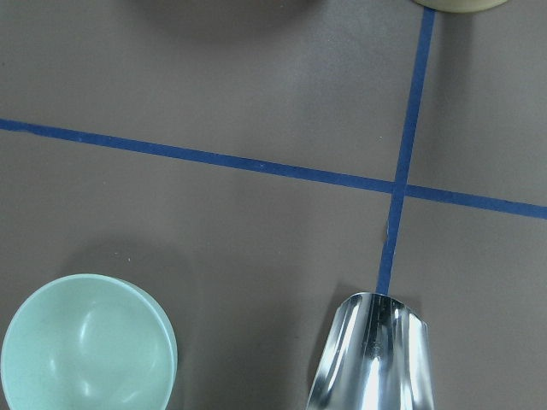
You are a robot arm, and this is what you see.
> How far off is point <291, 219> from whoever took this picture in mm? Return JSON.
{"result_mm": 339}
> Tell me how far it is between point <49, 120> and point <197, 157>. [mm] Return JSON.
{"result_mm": 145}
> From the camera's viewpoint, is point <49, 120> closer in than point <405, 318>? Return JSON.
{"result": false}
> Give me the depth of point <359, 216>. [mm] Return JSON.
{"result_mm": 333}
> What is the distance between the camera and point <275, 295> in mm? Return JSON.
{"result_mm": 337}
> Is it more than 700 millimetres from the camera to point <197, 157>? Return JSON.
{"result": false}
